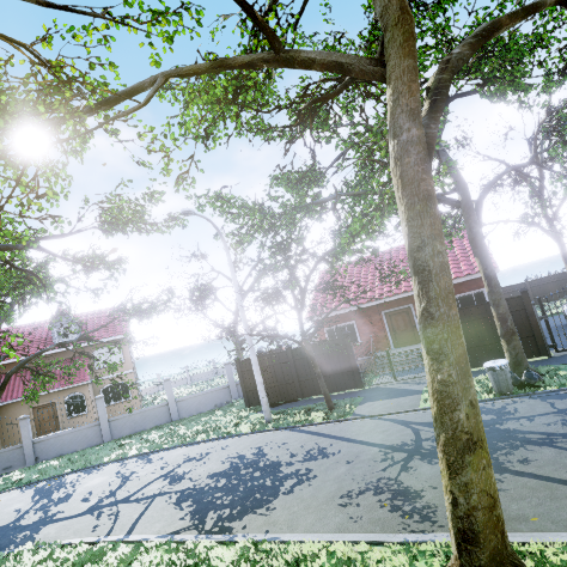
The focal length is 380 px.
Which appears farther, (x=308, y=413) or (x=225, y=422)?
(x=225, y=422)

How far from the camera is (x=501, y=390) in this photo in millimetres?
11393

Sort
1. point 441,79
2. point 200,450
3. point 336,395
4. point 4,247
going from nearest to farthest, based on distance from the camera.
point 441,79, point 4,247, point 200,450, point 336,395

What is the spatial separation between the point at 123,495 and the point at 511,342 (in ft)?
41.7

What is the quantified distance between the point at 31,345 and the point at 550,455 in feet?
110

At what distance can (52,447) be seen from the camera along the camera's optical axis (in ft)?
63.6

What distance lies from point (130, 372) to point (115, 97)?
2714 cm

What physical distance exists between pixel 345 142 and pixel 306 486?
9967 mm

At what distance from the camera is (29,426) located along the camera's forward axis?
19.2 meters

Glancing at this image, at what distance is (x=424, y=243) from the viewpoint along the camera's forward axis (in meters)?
4.46

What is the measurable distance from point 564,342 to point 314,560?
15.1 m

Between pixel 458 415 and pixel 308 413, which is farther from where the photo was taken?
pixel 308 413

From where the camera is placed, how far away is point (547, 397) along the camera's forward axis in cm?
1035

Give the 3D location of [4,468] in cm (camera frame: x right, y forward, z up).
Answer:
(-1412, 1853, -937)

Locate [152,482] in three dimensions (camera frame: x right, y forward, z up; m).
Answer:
(-3.97, 11.23, -6.04)

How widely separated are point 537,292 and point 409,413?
2863 centimetres

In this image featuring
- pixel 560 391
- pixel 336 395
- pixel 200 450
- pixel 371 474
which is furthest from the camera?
pixel 336 395

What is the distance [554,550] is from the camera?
4.63m

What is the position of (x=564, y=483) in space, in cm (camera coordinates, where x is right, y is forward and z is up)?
(438, 605, -315)

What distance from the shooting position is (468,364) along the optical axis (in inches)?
169

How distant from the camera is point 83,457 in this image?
1733 centimetres

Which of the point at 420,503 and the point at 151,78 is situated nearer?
the point at 420,503

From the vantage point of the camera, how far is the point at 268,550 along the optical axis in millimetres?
5925
